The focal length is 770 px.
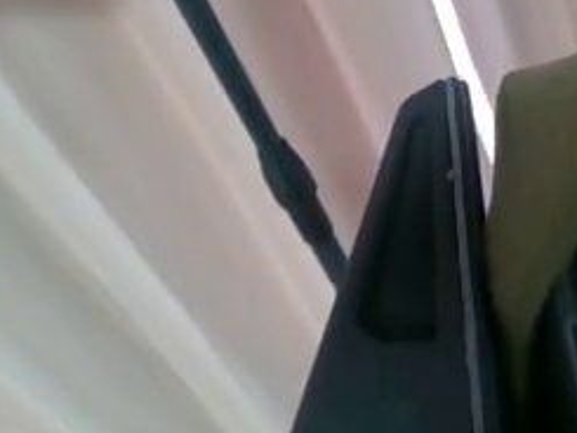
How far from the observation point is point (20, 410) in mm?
1077

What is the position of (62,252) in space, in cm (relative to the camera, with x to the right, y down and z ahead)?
(-24.2, 3.7, 90.6)

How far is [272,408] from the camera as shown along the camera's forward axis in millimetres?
1089

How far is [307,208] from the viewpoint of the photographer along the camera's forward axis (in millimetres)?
608

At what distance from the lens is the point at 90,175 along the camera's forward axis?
2.619 feet

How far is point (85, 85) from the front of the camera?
754mm

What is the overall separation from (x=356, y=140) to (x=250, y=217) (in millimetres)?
161

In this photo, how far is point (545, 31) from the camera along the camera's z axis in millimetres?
704

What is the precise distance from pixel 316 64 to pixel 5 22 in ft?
0.91

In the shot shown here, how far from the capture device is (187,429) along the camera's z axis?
1.14 m

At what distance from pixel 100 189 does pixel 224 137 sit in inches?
5.23

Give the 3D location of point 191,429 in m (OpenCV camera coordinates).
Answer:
(-0.128, 0.293, 1.145)

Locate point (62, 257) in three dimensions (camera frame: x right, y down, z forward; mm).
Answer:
(-243, 42, 912)

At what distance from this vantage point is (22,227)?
88.0 centimetres

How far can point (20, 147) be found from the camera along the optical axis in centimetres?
78.6

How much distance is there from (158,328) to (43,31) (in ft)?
1.35

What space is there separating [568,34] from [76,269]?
0.60 meters
